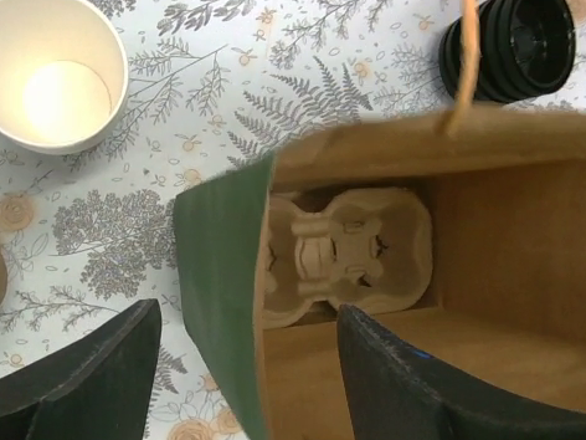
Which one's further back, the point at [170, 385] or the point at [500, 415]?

the point at [170, 385]

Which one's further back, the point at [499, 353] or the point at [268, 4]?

the point at [268, 4]

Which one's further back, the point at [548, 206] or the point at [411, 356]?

the point at [548, 206]

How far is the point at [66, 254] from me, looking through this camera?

14.7 inches

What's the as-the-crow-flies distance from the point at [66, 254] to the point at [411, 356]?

13.4 inches

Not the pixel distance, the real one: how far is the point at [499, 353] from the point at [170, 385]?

10.1 inches

